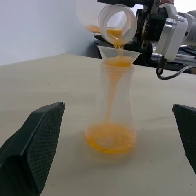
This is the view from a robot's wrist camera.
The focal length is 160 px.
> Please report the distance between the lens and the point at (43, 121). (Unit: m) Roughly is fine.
0.07 m
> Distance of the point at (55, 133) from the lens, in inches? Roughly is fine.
3 in
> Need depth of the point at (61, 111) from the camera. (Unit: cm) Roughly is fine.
10 cm
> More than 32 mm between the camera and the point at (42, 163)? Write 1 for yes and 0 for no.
1
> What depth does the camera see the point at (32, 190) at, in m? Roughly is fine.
0.07 m
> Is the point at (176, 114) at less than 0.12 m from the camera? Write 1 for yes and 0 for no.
1
